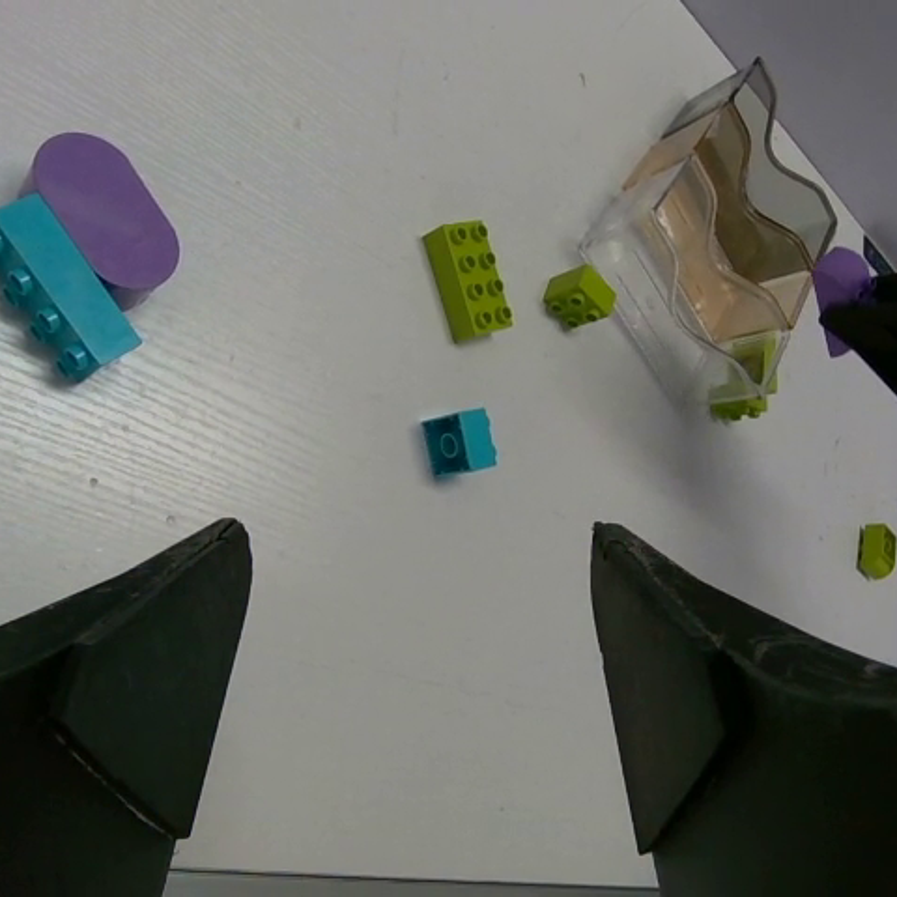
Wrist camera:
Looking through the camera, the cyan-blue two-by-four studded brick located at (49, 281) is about 262 mm away.
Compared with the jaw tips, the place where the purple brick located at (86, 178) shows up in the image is higher.
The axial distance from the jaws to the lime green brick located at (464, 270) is 256 mm.
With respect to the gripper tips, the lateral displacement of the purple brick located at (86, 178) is 130 mm left.
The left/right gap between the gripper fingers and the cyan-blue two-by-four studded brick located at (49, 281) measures 138 mm left.
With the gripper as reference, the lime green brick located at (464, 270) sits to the right.
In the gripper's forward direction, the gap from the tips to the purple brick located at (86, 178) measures 171 mm.
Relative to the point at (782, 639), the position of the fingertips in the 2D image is higher.
